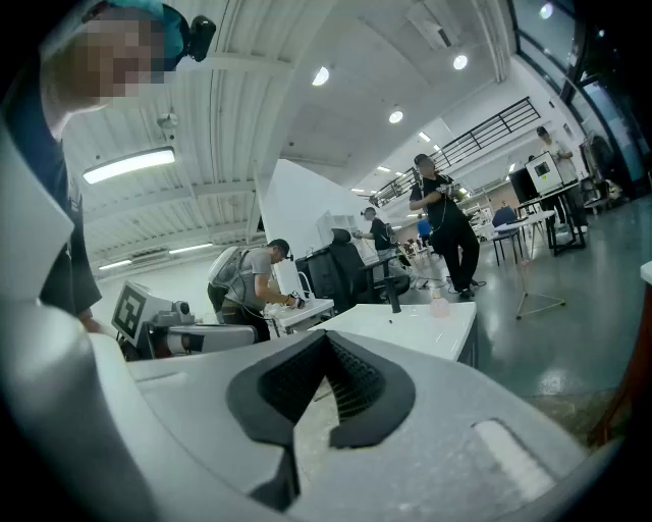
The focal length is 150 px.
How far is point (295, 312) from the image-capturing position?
123.7 cm

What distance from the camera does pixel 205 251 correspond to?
12.318ft

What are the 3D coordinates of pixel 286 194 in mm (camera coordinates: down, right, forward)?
(-1278, -811, 3008)

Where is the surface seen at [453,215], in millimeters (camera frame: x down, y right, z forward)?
(-412, 1301, 1281)

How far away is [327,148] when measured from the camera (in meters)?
5.43

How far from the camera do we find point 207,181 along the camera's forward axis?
1868 millimetres

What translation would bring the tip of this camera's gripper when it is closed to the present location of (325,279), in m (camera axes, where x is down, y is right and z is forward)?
(0.230, 0.000, 1.709)

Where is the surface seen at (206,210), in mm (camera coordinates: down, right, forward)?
(-896, -2354, 2523)

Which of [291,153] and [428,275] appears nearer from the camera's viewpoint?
[428,275]

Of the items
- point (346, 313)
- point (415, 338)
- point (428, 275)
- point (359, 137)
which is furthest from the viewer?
point (359, 137)

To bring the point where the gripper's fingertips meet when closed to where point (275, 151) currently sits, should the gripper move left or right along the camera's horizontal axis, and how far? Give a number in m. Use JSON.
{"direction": "left", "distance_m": 0.605}

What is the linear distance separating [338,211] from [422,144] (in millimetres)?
6005

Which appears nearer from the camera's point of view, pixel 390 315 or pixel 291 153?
pixel 390 315

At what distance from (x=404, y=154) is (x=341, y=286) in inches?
302.65

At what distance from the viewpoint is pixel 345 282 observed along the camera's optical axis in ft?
5.70

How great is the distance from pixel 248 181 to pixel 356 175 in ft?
20.72

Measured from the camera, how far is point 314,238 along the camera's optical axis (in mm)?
3091

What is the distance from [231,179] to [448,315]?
9.559 feet

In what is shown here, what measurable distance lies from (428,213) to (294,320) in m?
1.74

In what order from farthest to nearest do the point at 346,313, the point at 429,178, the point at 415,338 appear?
the point at 429,178, the point at 346,313, the point at 415,338

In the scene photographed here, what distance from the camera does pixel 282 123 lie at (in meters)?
1.26

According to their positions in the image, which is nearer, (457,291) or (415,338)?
(415,338)

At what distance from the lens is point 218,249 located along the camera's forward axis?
396.9 cm

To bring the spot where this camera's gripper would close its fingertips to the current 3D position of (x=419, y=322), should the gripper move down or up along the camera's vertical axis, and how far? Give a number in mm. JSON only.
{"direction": "down", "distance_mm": 210}

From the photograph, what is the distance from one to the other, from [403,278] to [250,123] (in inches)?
92.93

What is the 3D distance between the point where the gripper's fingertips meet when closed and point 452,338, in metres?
0.49

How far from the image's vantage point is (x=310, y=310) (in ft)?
3.91
